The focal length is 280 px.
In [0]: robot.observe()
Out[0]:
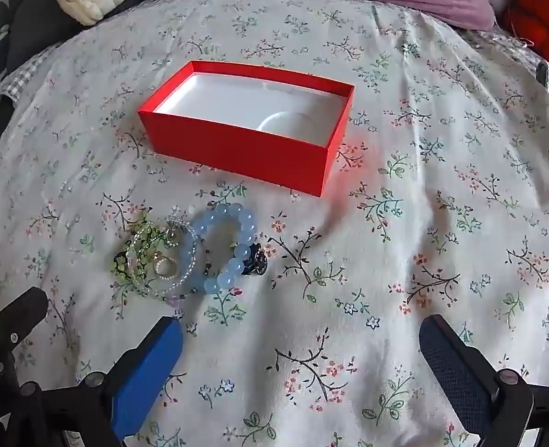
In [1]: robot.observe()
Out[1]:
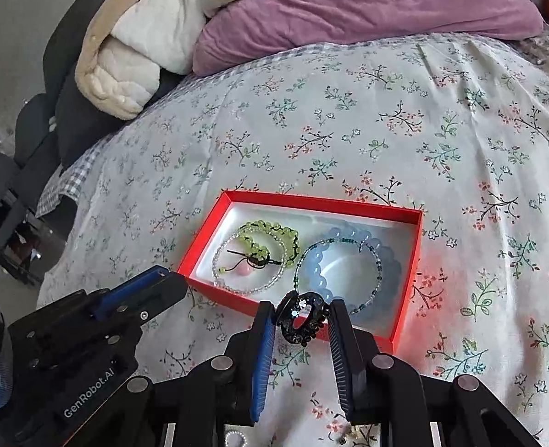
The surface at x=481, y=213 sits 197 mm from the camera.
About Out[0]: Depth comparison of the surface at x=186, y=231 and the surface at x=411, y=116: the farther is the surface at x=411, y=116.
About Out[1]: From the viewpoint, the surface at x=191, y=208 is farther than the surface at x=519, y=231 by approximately 177 mm.
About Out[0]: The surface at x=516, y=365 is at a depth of 135 mm.
